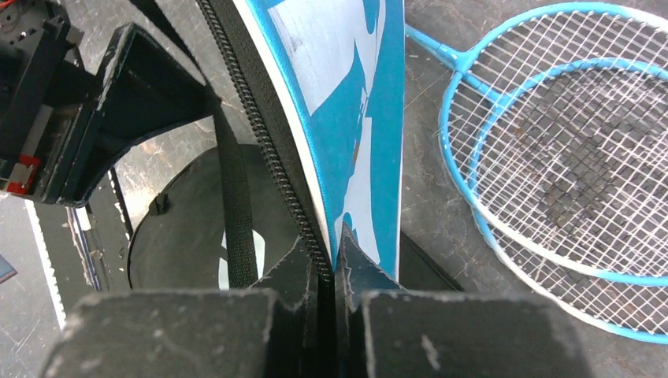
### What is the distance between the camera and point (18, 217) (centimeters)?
Approx. 41 cm.

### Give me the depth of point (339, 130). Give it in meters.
Approx. 0.11 m.

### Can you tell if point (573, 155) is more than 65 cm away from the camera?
No.

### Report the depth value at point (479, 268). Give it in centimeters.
Approx. 30 cm.

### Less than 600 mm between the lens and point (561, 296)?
Yes.

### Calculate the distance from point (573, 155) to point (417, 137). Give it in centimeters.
Approx. 13 cm.

